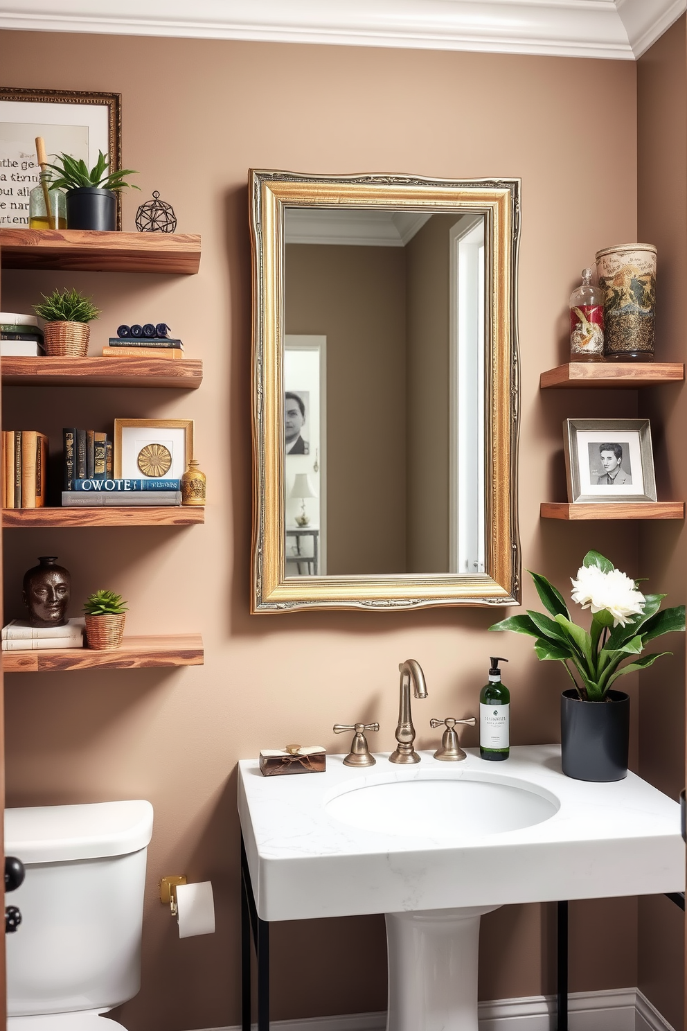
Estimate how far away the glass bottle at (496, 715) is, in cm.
192.7
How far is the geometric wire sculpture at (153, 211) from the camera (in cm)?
184.6
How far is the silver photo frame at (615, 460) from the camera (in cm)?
197.6
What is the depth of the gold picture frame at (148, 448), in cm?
187.0
